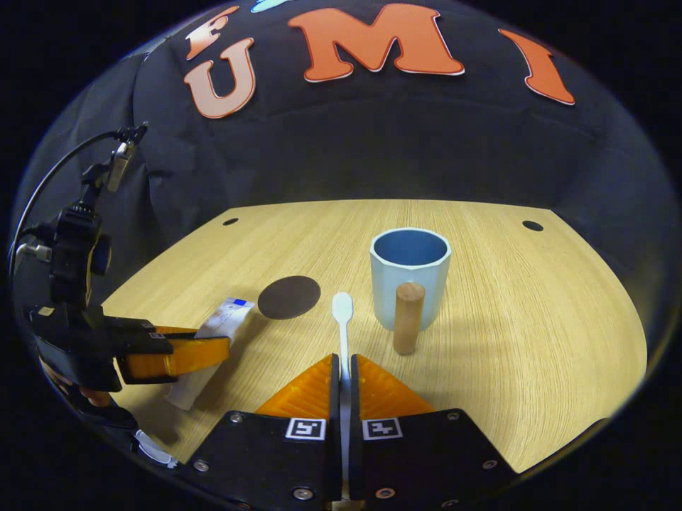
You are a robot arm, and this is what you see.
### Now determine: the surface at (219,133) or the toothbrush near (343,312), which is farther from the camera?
surface at (219,133)

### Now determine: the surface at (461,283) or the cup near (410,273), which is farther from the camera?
surface at (461,283)

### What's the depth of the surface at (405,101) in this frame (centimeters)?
38.4

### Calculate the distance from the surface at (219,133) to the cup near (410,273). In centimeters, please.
73.2

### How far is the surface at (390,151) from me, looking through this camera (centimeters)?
50.0

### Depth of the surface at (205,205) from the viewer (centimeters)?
72.5

